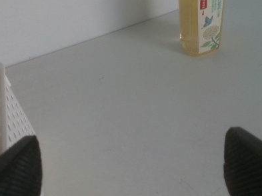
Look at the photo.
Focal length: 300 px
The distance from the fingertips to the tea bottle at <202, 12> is 370 mm.
